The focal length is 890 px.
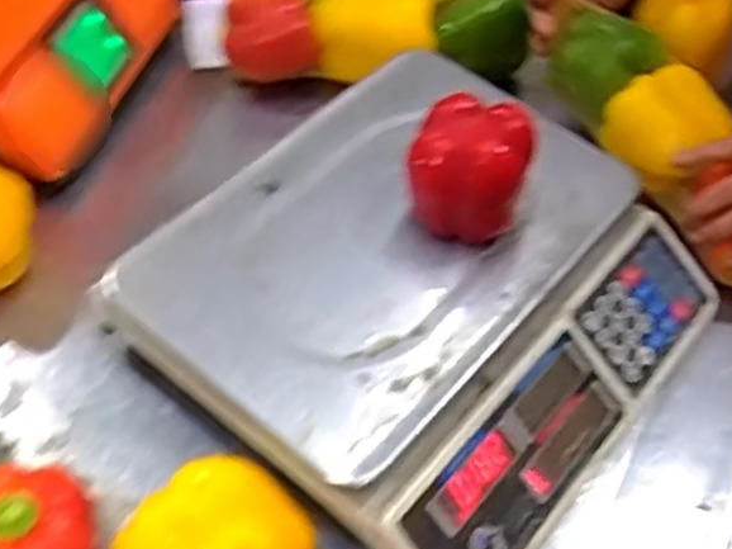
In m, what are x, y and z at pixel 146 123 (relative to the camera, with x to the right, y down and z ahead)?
(-0.189, -0.131, 0.785)

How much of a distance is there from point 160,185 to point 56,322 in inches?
5.60

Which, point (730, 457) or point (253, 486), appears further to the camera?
point (730, 457)

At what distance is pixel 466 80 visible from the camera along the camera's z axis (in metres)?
0.673

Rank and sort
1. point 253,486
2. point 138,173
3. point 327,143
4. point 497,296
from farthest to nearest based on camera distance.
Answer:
point 138,173 → point 327,143 → point 497,296 → point 253,486

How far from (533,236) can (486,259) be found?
3.9 cm

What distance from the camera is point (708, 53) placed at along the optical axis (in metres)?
0.796

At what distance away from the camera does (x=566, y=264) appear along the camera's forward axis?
59.2 centimetres

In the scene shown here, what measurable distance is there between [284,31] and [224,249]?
24.2 cm

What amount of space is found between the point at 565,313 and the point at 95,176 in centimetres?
40.6

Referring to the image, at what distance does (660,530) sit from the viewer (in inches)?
23.17

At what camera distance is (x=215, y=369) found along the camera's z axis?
53.6 centimetres

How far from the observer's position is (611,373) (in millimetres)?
600

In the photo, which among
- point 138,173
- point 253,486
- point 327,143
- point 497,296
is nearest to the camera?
point 253,486

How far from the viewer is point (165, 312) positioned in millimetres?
556

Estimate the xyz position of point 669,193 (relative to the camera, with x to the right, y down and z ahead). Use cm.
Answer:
(25.5, -6.8, 72.7)

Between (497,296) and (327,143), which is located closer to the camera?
(497,296)

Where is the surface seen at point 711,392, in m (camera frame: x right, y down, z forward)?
(0.262, 0.089, 0.655)

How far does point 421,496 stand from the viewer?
0.514 m

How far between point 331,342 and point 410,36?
320 millimetres

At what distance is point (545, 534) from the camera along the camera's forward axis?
55.8 centimetres

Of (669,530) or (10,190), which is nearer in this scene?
(669,530)

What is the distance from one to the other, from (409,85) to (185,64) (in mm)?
235
